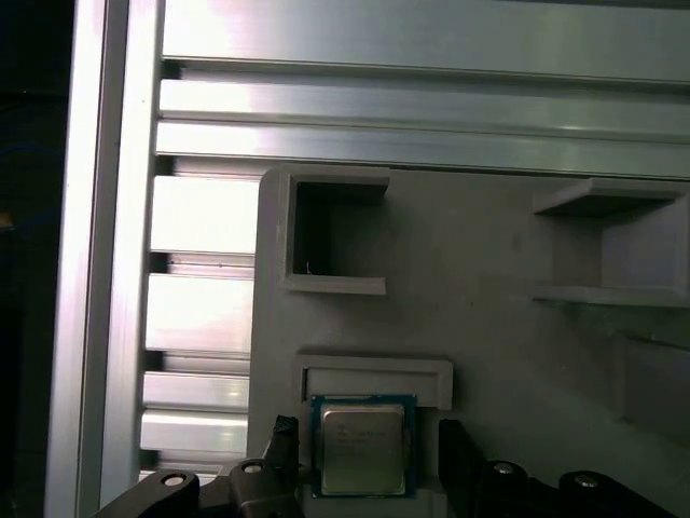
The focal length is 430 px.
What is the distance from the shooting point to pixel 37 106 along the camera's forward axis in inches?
41.19

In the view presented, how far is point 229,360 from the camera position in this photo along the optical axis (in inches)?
6.84

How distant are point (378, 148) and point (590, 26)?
0.103 meters

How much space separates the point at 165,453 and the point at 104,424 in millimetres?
28

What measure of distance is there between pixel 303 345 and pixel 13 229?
3.903 ft

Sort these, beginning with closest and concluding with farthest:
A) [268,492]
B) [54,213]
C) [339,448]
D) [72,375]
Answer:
[268,492]
[339,448]
[72,375]
[54,213]

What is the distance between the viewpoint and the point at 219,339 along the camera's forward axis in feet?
0.567

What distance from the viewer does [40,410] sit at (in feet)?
3.336

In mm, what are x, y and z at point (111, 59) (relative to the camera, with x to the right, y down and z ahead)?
(-98, -85, 176)

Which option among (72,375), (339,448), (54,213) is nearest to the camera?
(339,448)

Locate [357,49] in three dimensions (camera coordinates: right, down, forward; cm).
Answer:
(0.5, -8.9, 17.6)

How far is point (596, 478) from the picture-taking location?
0.337ft

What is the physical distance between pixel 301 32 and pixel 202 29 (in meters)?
0.041

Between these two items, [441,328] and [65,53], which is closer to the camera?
[441,328]

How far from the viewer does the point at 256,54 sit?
176 mm

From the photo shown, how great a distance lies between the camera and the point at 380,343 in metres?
0.165

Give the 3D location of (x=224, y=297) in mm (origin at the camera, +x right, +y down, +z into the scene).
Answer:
(-49, 13, 173)

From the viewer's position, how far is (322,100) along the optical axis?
0.176 metres

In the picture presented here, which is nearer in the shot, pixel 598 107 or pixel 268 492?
pixel 268 492

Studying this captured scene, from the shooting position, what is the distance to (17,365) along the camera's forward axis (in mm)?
1022

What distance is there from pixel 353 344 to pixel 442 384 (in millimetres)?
36

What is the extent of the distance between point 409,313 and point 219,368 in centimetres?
8.0

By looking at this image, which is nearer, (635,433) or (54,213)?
(635,433)
